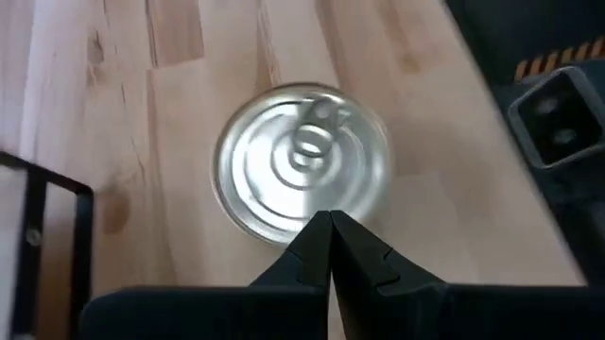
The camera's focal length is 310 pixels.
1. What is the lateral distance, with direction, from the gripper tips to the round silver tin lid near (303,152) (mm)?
Left: 11 millimetres.
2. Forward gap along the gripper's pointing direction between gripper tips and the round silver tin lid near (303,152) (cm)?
Around 4.0 centimetres.
